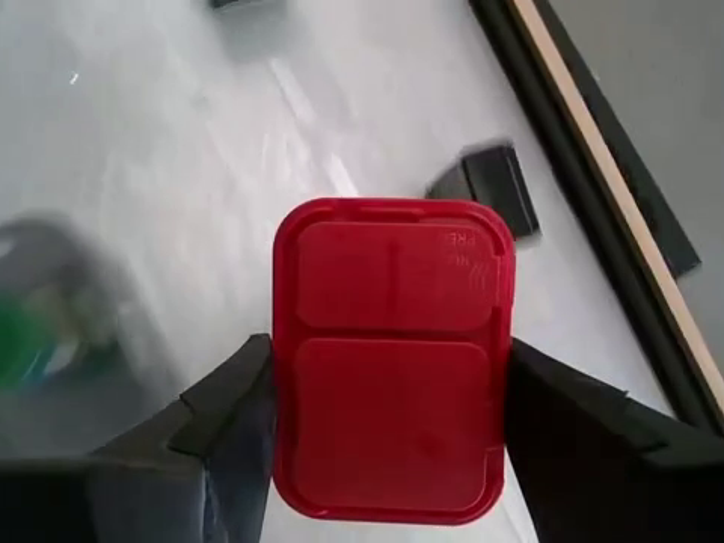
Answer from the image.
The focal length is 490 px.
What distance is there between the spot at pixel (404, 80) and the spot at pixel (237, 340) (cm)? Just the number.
21.9

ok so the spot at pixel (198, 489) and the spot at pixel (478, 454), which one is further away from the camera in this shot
spot at pixel (478, 454)

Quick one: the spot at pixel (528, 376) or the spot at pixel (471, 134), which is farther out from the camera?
spot at pixel (471, 134)

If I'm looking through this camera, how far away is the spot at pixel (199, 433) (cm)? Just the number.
6.4

